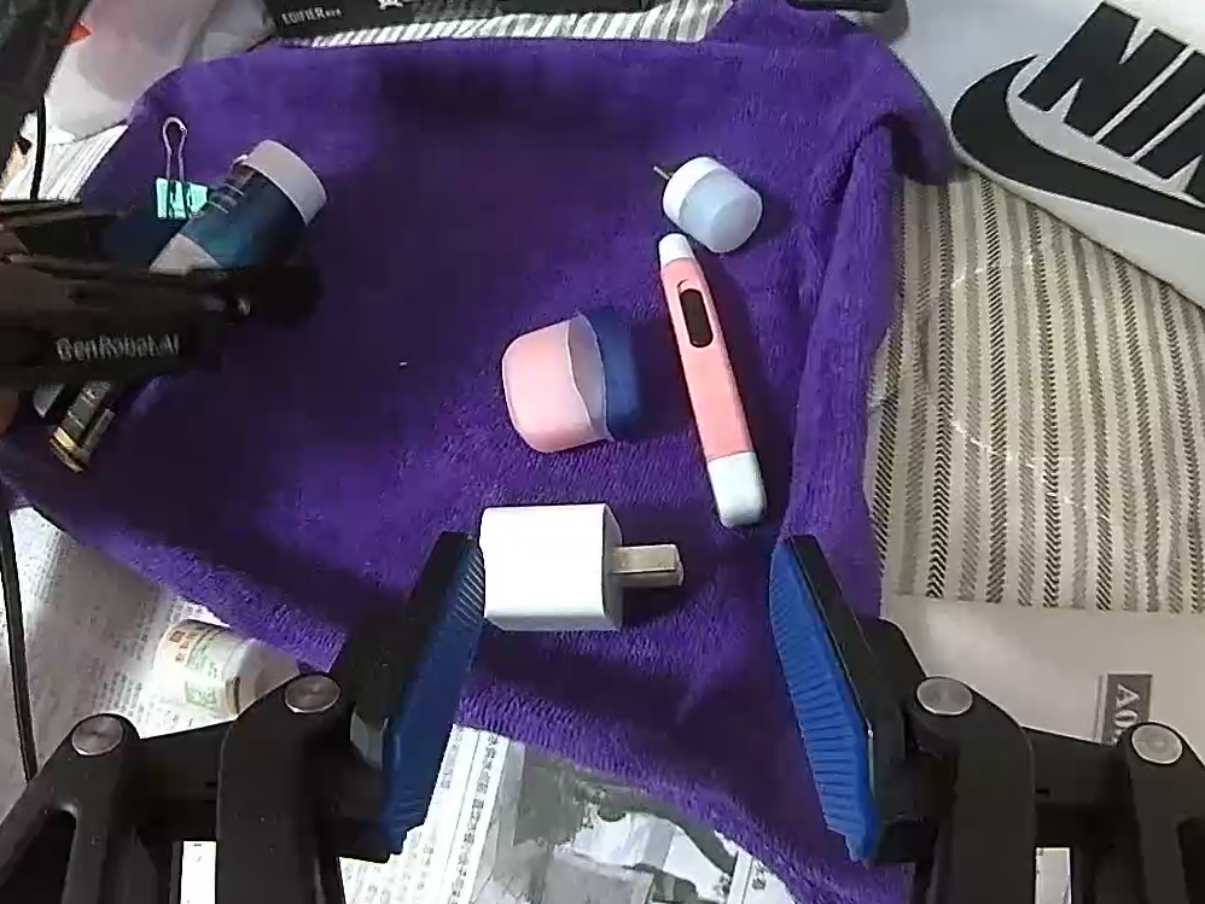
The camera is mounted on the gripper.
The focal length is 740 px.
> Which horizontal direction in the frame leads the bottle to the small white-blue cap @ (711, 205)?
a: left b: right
b
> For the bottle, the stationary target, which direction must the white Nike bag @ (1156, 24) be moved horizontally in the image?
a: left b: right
a
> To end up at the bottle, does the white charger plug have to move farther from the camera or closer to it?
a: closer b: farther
b
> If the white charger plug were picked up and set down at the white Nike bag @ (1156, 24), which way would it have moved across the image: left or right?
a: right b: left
a
